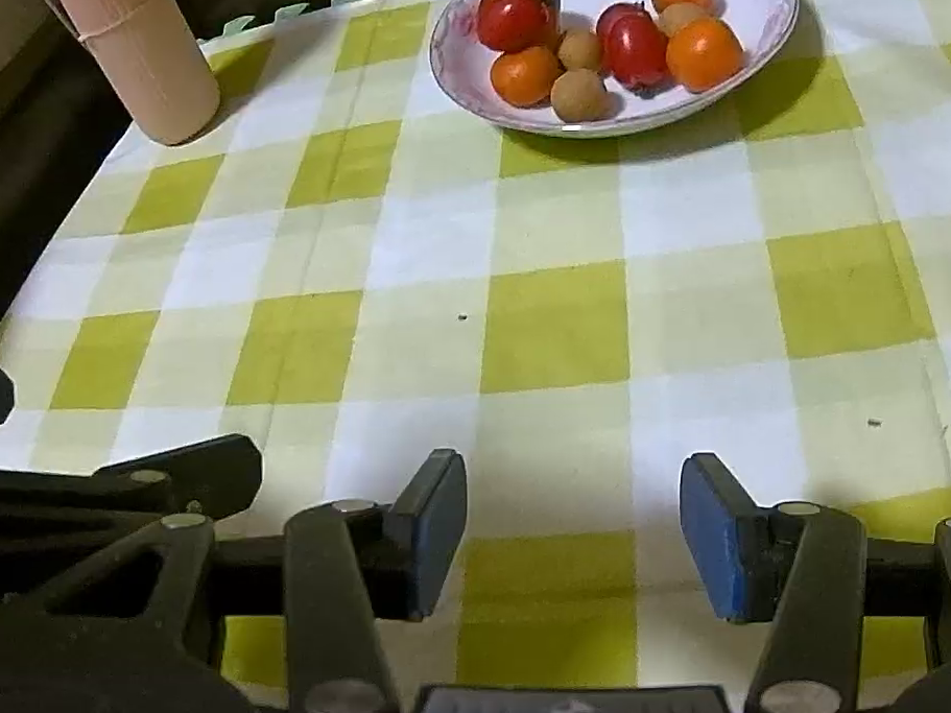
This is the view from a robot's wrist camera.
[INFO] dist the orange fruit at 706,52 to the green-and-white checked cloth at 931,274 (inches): 5.3
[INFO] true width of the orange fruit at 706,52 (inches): 1.3
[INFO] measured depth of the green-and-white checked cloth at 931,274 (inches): 10.7
